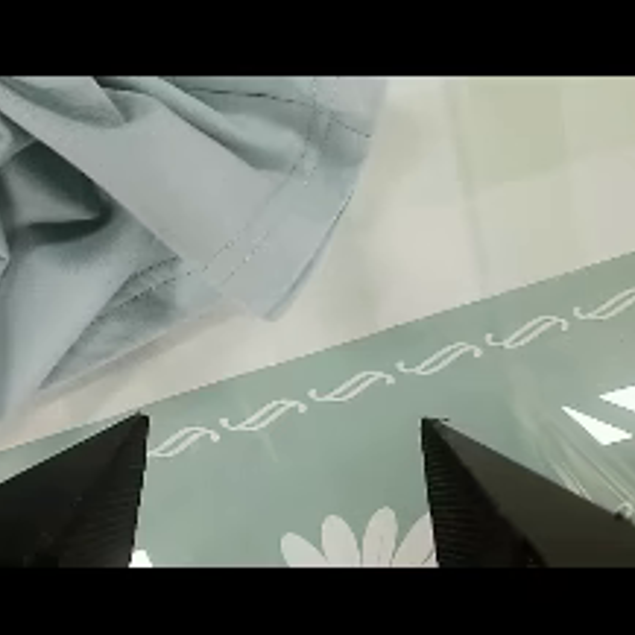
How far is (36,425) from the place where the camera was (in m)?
0.253

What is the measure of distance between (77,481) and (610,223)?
22.5 cm

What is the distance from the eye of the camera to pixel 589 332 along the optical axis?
0.897 ft

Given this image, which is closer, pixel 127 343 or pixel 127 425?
pixel 127 425

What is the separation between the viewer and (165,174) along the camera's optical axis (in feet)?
0.740

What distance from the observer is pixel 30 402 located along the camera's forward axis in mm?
251

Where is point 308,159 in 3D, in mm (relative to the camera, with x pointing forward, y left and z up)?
(236, 3, 53)

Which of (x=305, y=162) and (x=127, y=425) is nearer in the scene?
(x=127, y=425)

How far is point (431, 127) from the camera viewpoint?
0.239 m

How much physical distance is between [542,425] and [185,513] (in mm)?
146

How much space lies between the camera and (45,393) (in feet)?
0.821

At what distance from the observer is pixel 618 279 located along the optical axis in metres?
0.268

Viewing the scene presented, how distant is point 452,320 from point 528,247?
3.8 cm

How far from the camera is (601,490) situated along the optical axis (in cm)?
29.9

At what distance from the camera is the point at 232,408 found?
26.2cm

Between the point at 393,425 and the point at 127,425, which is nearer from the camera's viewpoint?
the point at 127,425

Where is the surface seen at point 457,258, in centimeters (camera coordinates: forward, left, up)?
(25.6, -5.1, 2.1)

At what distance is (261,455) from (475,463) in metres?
0.179

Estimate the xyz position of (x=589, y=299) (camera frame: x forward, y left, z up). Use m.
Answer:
(0.269, -0.103, 0.007)

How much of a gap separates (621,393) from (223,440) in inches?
6.26

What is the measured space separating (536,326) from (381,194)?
0.080m
